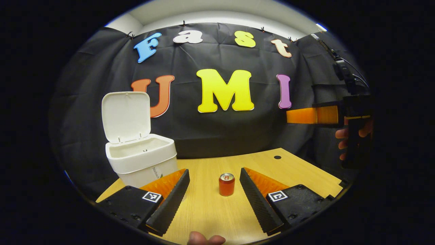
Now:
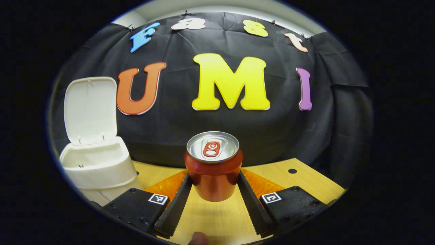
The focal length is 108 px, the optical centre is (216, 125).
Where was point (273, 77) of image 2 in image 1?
[257, 84]
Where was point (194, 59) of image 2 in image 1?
[197, 74]
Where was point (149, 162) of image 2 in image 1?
hidden
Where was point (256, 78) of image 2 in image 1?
[243, 87]
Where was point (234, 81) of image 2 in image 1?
[227, 90]
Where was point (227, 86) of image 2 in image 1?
[222, 95]
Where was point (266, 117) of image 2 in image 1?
[252, 115]
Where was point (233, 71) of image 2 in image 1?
[226, 83]
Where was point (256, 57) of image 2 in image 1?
[244, 69]
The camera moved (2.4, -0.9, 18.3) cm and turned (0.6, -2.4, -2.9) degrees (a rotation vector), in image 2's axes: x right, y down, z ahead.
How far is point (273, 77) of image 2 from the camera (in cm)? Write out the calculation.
Same point in image 1: (257, 84)
Lens distortion: too large to triangulate
Estimated depth ≈ 45.7 cm
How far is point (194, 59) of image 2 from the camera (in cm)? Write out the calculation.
Same point in image 1: (197, 74)
Lens distortion: too large to triangulate
Estimated depth ≈ 40.9 cm
